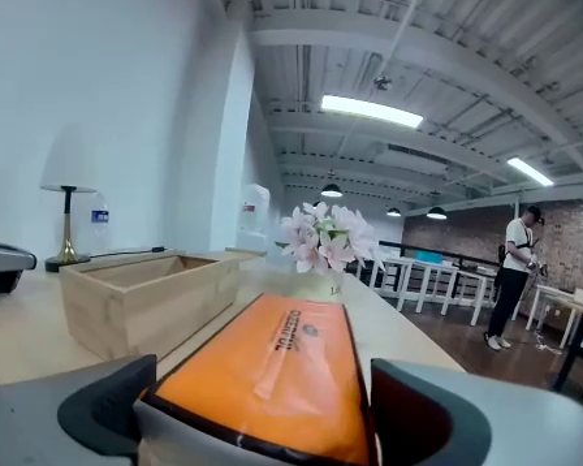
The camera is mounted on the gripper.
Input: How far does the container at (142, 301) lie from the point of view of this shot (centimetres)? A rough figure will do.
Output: 12 centimetres
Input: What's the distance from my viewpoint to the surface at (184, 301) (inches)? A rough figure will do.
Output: 7 inches
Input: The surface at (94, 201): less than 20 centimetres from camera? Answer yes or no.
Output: no
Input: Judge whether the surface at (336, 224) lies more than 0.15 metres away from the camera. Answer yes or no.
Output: yes
